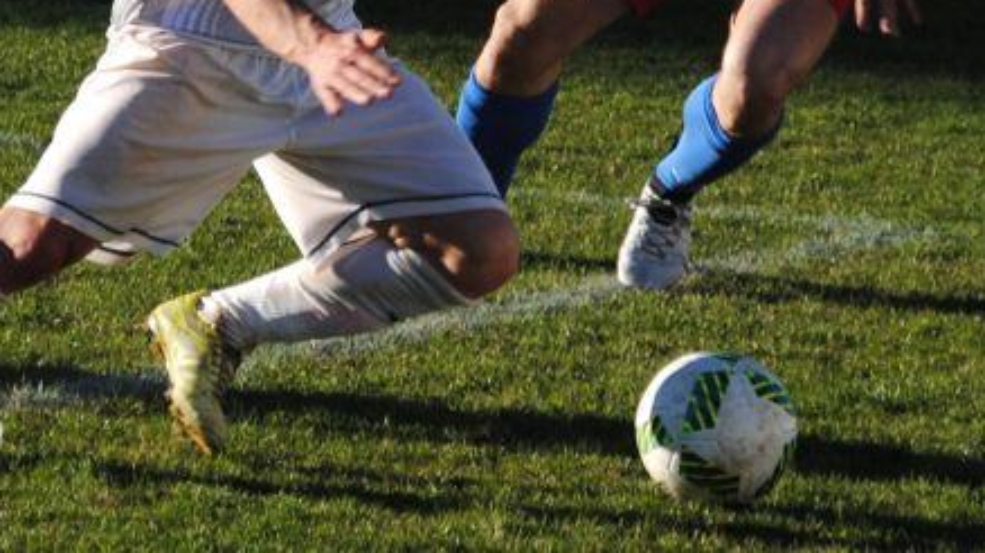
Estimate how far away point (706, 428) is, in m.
9.352
